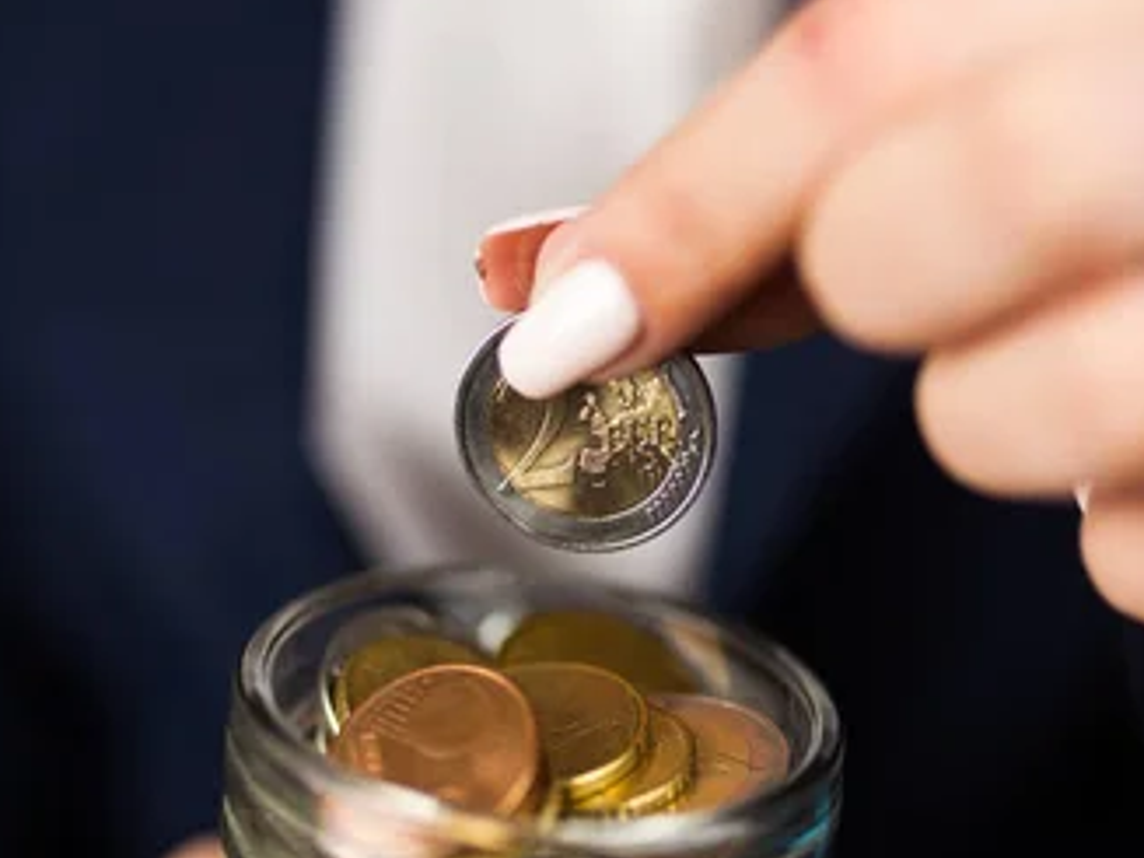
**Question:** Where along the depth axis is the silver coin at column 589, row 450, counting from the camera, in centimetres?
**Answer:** 30

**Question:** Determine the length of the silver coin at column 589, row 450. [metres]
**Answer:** 0.03

